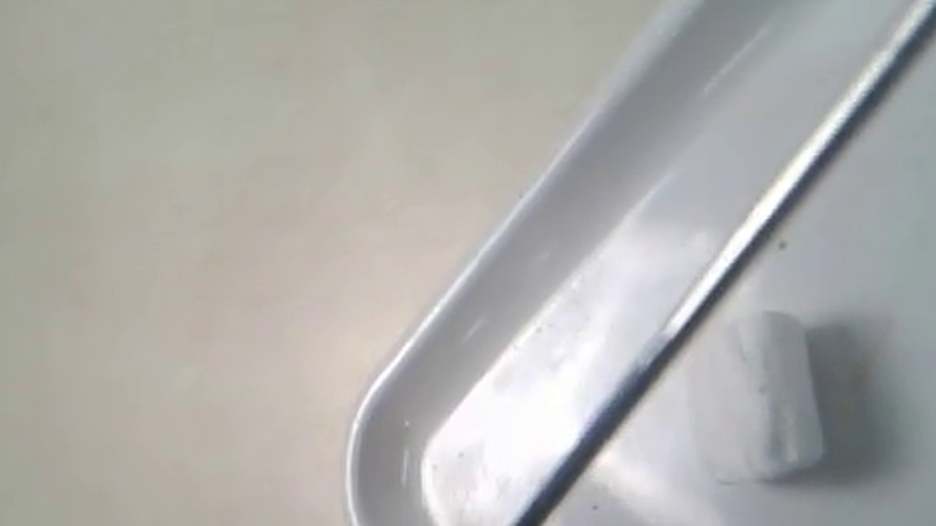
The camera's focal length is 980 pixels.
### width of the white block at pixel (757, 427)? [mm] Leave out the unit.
22

